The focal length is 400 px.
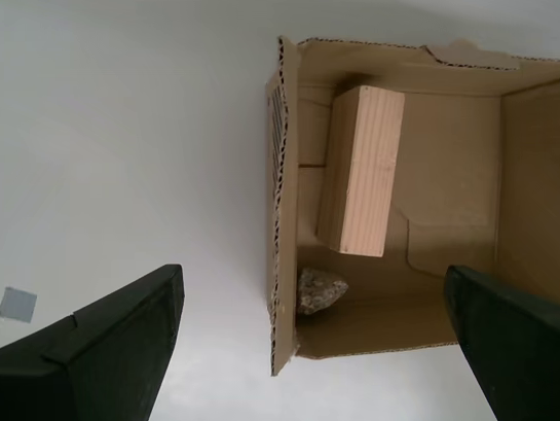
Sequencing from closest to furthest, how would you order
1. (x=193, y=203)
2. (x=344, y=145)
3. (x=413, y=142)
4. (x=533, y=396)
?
(x=533, y=396), (x=344, y=145), (x=193, y=203), (x=413, y=142)

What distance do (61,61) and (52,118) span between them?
0.045 m

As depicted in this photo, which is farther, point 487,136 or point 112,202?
point 487,136

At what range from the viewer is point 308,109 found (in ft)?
1.163

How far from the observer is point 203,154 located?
1.128ft

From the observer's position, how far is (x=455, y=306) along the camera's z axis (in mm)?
100

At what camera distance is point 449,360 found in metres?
0.410

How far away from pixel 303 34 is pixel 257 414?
1.134 ft

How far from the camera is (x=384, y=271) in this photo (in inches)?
14.97

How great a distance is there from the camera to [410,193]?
1.244 ft

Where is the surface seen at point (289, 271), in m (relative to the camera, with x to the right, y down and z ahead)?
(0.005, 0.032, 0.213)

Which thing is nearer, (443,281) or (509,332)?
(509,332)

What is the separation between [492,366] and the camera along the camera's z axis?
86 mm

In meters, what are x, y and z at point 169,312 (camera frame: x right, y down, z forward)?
(-0.026, 0.024, 0.093)

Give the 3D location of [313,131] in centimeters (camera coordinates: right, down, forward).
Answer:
(3.0, -6.9, 35.6)

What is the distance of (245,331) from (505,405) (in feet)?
0.984

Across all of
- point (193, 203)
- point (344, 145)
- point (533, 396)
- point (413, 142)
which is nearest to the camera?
point (533, 396)

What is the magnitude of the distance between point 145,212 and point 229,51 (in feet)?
0.501

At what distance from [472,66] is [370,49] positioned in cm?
6.4

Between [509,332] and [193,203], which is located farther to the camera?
[193,203]

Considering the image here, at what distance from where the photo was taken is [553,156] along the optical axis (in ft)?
1.104

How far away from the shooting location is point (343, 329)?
12.11 inches

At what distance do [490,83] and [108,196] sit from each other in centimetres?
33.4
